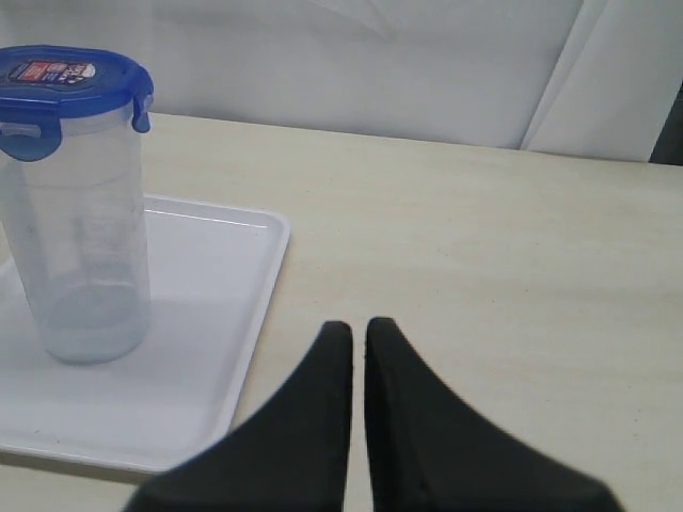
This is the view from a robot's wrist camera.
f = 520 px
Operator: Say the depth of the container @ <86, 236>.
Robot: 29.4 cm
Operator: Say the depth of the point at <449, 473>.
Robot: 5.8 cm
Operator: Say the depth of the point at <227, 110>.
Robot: 70.9 cm
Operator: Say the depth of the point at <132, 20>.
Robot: 64.4 cm
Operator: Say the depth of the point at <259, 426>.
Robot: 7.2 cm
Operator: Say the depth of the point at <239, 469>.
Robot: 6.0 cm
